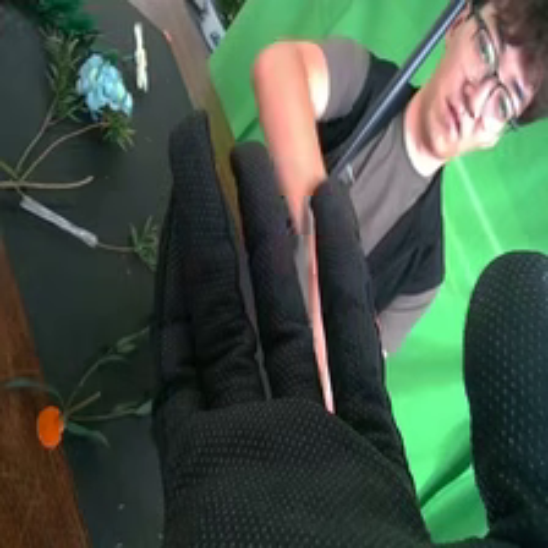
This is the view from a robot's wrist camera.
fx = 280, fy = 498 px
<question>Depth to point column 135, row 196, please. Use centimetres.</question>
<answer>26 centimetres</answer>
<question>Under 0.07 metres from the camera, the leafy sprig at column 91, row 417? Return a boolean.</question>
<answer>false</answer>
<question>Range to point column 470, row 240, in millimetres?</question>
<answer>1237 millimetres</answer>
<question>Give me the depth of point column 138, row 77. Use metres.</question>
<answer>0.34 metres</answer>
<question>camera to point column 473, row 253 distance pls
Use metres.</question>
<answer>1.23 metres</answer>
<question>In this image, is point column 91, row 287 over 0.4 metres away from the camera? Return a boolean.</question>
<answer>false</answer>
